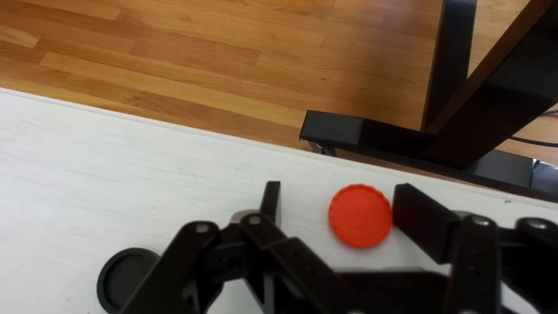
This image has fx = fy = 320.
Q: A lid slides in horizontally and hides the black disc only after hiding the orange circle. From which side of the image does it enter: right or left?
A: right
Q: If the photo were rotated 180 degrees, which side of the black disc would the orange circle be on, right or left?
A: left
